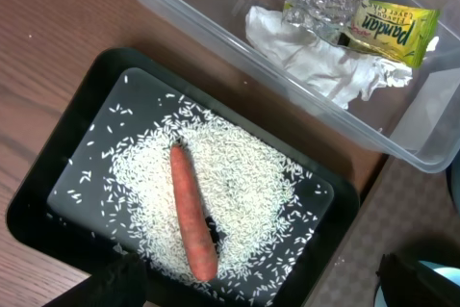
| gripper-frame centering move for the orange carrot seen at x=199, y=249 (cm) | left: 5.7, down: 13.3 |
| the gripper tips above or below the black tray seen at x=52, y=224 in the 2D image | below |
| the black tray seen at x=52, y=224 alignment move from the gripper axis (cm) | left: 19.6, down: 11.2 |
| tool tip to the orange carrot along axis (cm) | 15.4 |
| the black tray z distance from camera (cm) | 29.2 |
